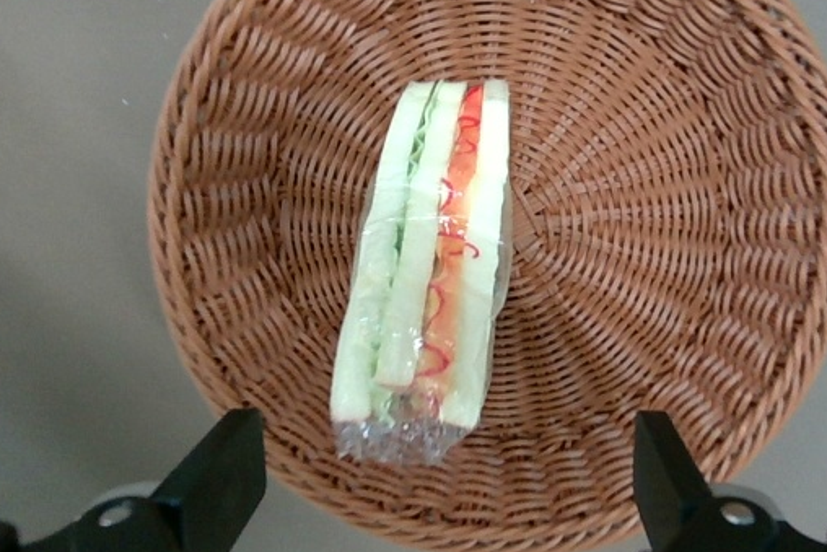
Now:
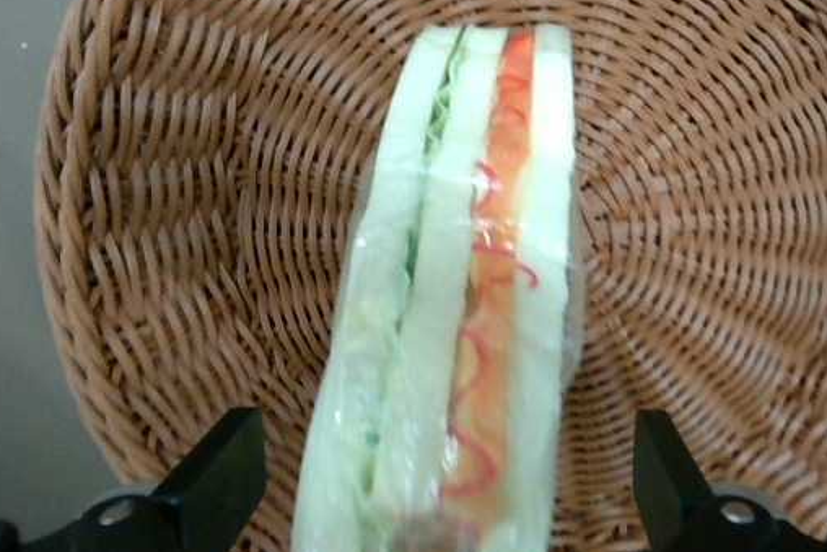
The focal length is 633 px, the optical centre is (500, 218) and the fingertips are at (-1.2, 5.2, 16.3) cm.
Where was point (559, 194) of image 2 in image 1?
[495, 198]
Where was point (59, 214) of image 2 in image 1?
[165, 220]
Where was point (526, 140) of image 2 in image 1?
[474, 163]
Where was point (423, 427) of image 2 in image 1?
[404, 335]
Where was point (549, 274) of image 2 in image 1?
[486, 249]
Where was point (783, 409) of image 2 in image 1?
[684, 351]
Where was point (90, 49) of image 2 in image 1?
[185, 110]
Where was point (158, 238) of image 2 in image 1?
[227, 237]
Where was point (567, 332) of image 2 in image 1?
[497, 285]
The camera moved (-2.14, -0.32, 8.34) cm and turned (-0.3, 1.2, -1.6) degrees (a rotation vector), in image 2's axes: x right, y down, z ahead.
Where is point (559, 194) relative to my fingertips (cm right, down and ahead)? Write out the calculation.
Match in image 1: (495, 198)
Lens distortion: small
With the camera's turn undone = (495, 198) rotated by (0.3, -1.2, 1.6) degrees = (482, 194)
Shift in x = 482 - 559 = -77 px
Pixels from centre = 482 - 500 = -18 px
Depth = (focal length · move right - pixels from centre · move ahead) / shift = (633 · (-2.14) - (-18) · 8.34) / (-77) = (-1354.62 - (-150.12)) / (-77) = -1204.5 / (-77) = 15.6 cm
Right of the camera = (x - centre x) · depth / focal length = (559 - 500) · 15.6 / 633 = 1.5 cm
Down from the camera = (y - centre y) · depth / focal length = (194 - 218) · 15.6 / 633 = -0.6 cm
From the fingertips = (right, down, depth) - fingertips = (1.5, -0.6, 15.6) - (-1.2, 5.2, 16.3) = (2.7, -5.8, -0.7) cm
Would closing now pinch that exact spot? no
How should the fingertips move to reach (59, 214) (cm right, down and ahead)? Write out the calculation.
Match in image 1: (165, 220)
Lens distortion: small
With the camera's turn undone = (165, 220) rotated by (0.3, -1.2, 1.6) degrees = (148, 207)
Shift in x = 148 - 59 = 89 px
Pixels from centre = 148 - 500 = -352 px
Depth = (focal length · move right - pixels from centre · move ahead) / shift = (633 · (-2.14) - (-352) · 8.34) / 89 = (-1354.62 - (-2935.68)) / 89 = 1581.06 / 89 = 17.8 cm
Right of the camera = (x - centre x) · depth / focal length = (59 - 500) · 17.8 / 633 = -12.4 cm
Down from the camera = (y - centre y) · depth / focal length = (214 - 218) · 17.8 / 633 = -0.1 cm
From the fingertips = (right, down, depth) - fingertips = (-12.4, -0.1, 17.8) - (-1.2, 5.2, 16.3) = (-11.2, -5.3, 1.5) cm
Would closing now pinch that exact spot? no
